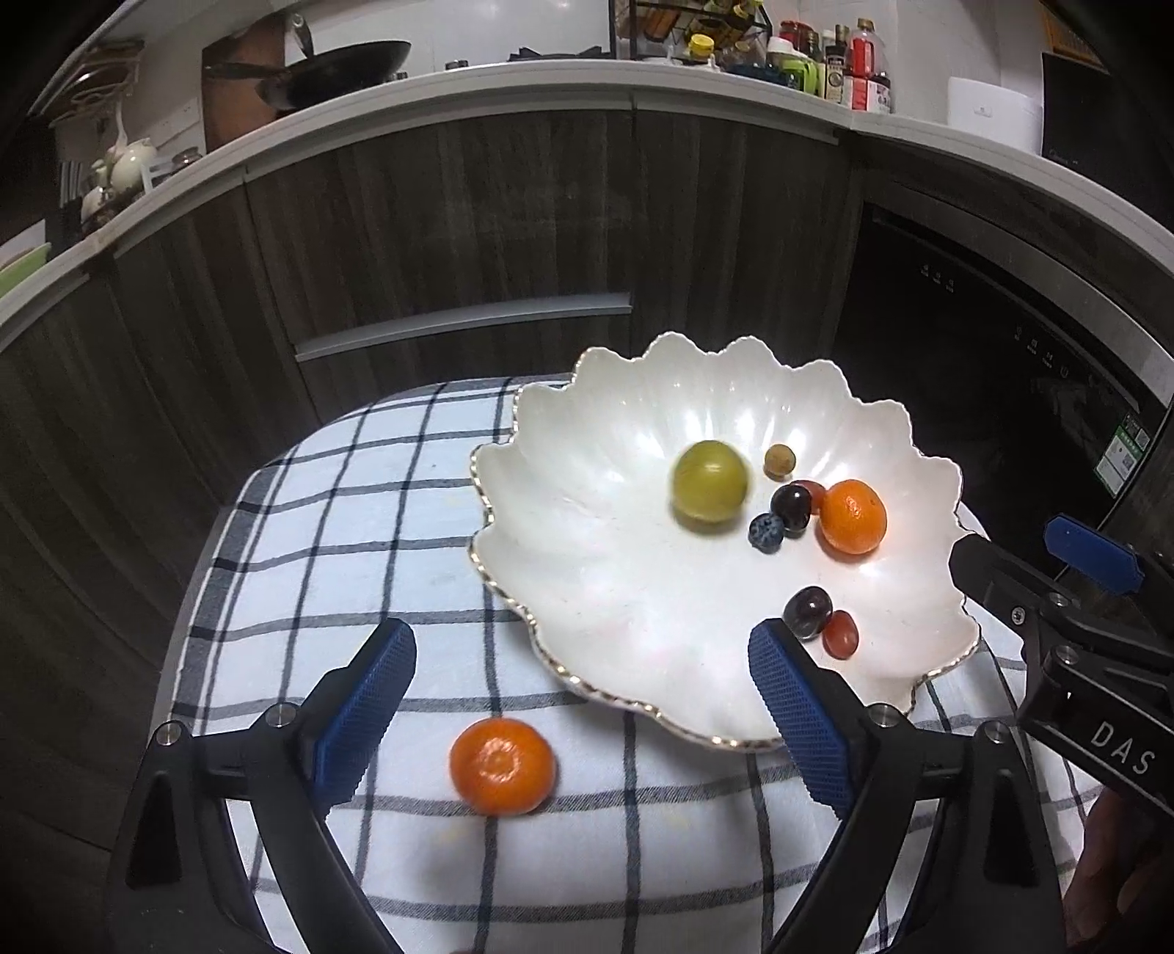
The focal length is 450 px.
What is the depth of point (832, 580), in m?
0.234
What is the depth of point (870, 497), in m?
0.229
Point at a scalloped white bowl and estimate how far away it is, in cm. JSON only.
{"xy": [588, 558], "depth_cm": 25.2}
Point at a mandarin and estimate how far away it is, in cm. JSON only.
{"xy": [503, 765], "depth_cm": 15.3}
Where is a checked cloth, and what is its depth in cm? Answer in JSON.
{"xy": [353, 529], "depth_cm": 27.5}
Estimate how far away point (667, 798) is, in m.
0.167
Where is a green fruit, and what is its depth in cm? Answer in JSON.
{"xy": [710, 481], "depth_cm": 24.1}
